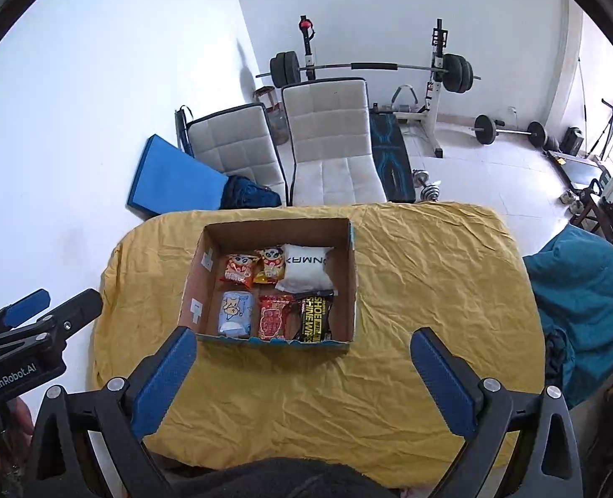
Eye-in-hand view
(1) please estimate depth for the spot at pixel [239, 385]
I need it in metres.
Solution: 0.462 m.
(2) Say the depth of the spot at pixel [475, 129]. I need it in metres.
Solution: 1.809 m.
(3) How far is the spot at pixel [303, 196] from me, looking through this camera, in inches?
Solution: 44.6 in.
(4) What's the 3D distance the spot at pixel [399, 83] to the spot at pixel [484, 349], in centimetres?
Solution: 213.5 cm.
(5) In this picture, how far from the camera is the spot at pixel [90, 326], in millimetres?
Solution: 529 mm.
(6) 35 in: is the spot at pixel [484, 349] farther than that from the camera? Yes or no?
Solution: No.
